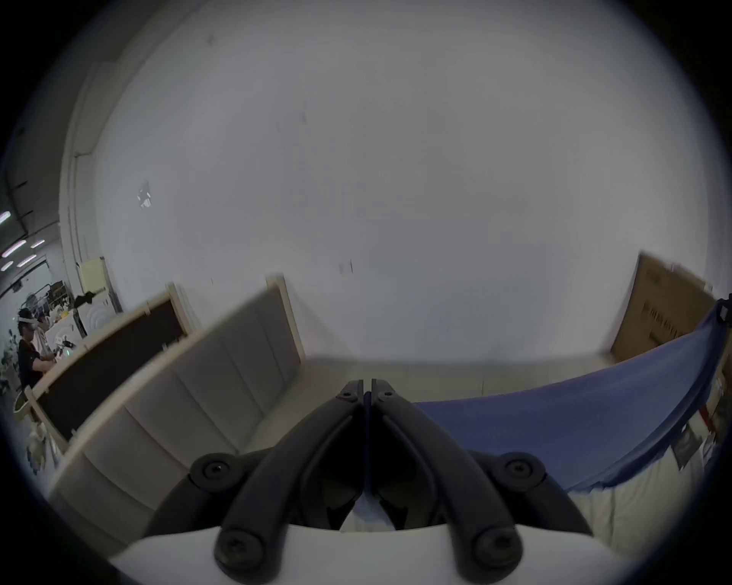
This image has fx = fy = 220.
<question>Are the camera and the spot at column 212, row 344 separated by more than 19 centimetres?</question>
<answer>yes</answer>
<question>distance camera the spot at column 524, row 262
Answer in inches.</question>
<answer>22.4 inches</answer>
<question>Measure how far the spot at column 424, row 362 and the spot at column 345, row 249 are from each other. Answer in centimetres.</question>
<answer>50.3 centimetres</answer>
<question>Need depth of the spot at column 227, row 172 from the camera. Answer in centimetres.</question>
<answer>66.3 centimetres</answer>
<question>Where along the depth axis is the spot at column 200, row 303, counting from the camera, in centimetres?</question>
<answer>101.2 centimetres</answer>
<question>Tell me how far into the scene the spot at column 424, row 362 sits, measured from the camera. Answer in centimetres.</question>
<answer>78.1 centimetres</answer>
